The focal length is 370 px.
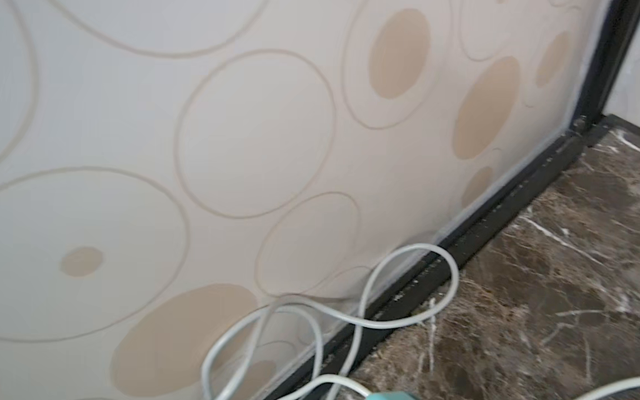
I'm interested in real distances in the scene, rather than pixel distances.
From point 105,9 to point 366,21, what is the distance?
5.31 inches

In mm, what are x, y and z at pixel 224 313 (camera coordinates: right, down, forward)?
(-71, 83, 301)

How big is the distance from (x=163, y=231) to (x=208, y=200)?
0.029 meters

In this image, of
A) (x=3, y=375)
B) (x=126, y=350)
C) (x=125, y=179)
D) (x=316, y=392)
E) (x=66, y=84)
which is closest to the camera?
(x=66, y=84)

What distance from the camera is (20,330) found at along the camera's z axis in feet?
0.713

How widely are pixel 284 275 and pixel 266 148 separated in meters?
0.119

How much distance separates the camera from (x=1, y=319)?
0.209 m

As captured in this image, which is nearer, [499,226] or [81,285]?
[81,285]

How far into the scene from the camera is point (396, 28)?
0.249 meters

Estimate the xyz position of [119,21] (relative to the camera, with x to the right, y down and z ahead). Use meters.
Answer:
(-0.078, -0.067, 0.170)

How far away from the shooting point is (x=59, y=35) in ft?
0.534

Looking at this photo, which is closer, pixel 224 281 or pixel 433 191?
pixel 224 281

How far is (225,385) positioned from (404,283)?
195 mm

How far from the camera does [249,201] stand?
0.844 ft

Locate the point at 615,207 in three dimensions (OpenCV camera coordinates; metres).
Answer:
(0.331, 0.007, 0.367)

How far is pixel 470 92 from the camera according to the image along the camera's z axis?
0.335 meters

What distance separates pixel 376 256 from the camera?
394 mm

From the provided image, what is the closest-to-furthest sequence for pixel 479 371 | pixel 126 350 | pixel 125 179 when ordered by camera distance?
pixel 125 179, pixel 126 350, pixel 479 371

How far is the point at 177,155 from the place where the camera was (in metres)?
0.214

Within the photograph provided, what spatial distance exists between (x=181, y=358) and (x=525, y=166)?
1.515 feet

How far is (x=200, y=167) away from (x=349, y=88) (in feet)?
0.345

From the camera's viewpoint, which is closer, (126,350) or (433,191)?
(126,350)

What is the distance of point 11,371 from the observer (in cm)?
22.7
